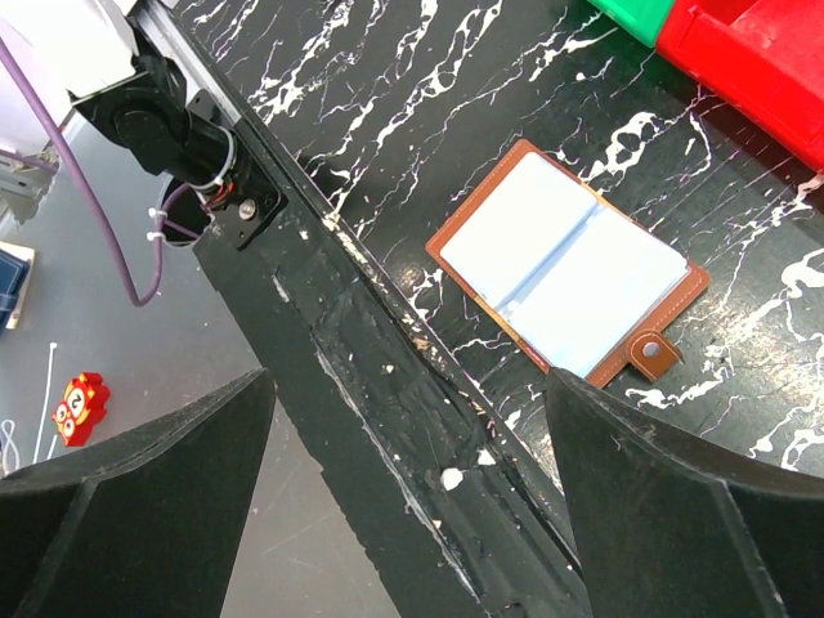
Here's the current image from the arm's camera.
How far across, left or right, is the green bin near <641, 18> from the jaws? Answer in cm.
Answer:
About 13.7 centimetres right, I think.
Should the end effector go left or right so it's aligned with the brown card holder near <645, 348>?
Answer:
Going by the photo, right.
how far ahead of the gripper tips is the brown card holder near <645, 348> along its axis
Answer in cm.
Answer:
About 8.1 centimetres.
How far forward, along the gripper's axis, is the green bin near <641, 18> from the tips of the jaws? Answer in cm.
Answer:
24.4 centimetres in the pointing direction.
